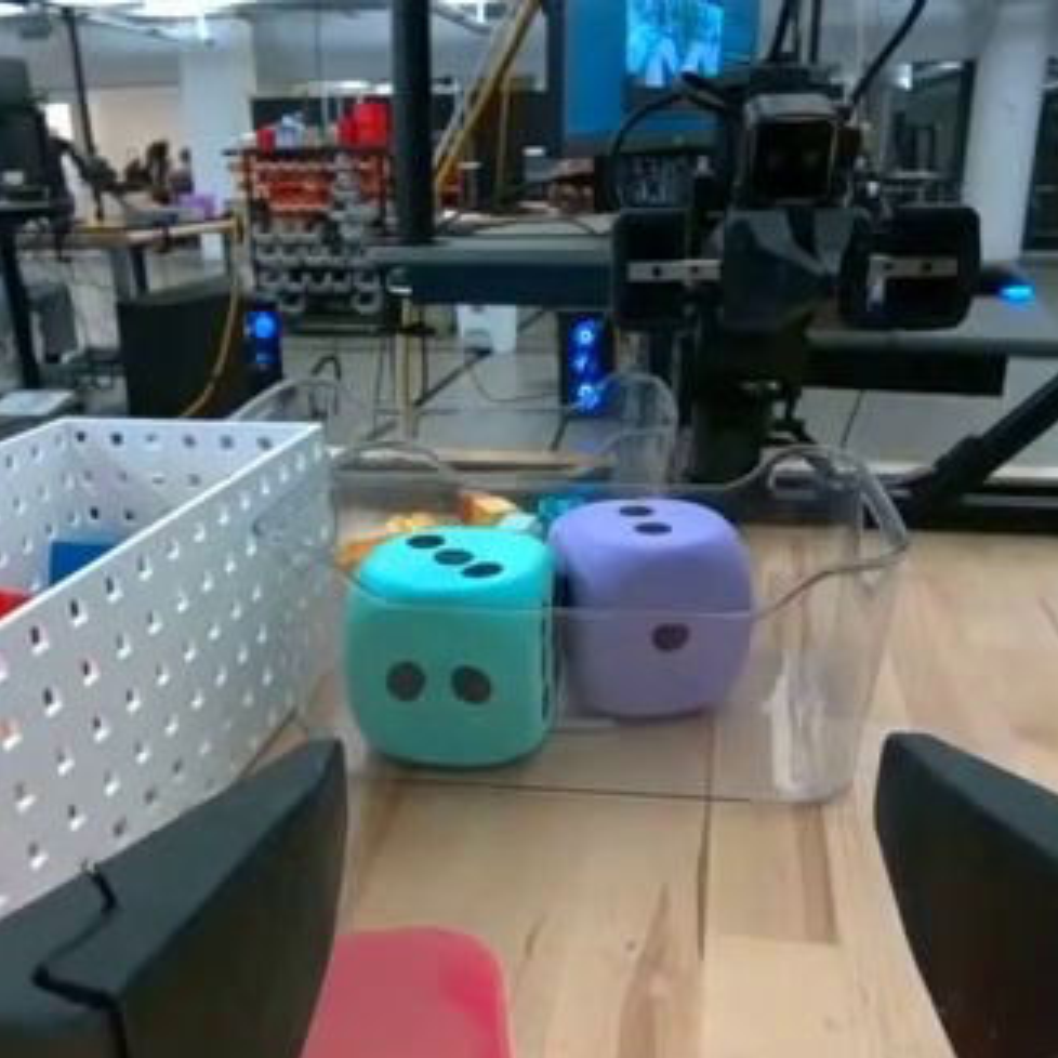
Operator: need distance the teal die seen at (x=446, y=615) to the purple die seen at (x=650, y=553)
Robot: 98 millimeters
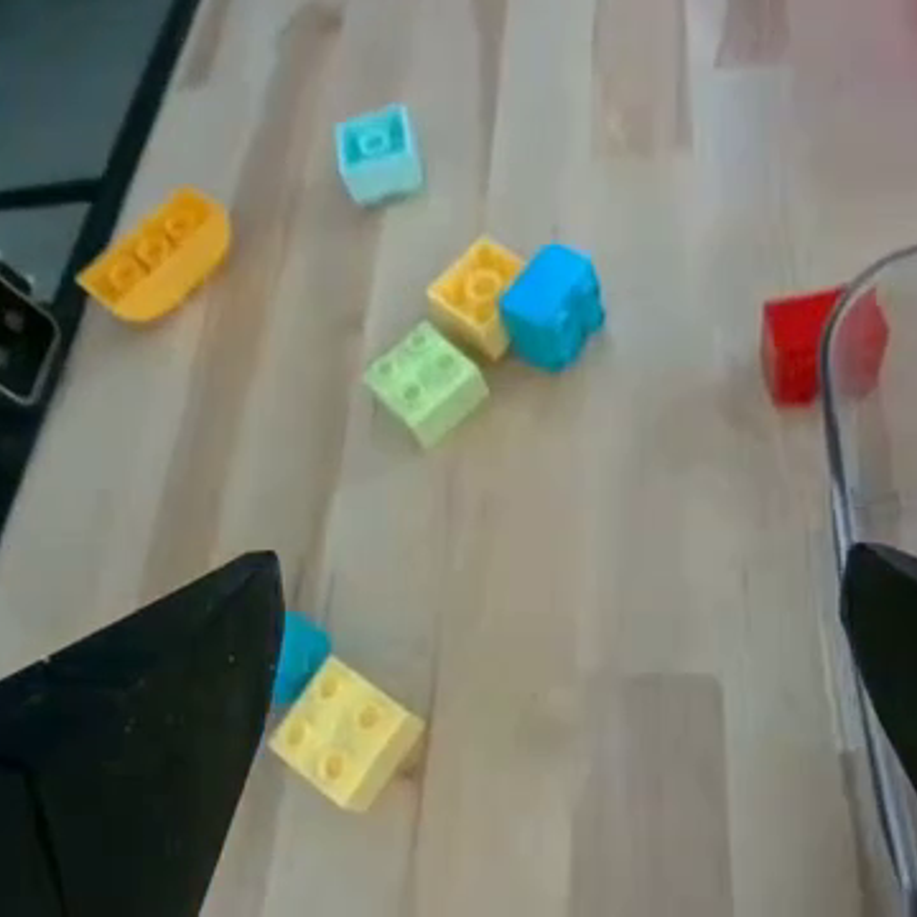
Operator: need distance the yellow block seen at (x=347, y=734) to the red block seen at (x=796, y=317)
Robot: 185 millimeters
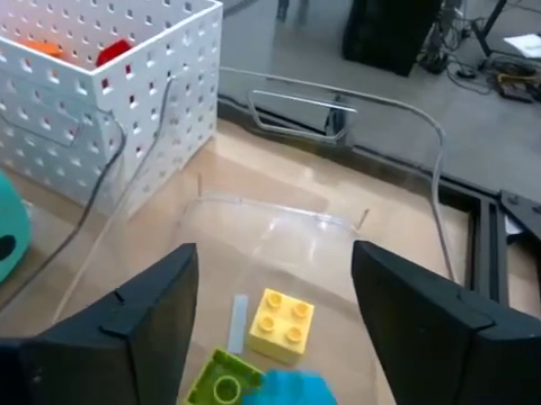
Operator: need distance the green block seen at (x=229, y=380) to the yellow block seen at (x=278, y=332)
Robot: 44 millimeters
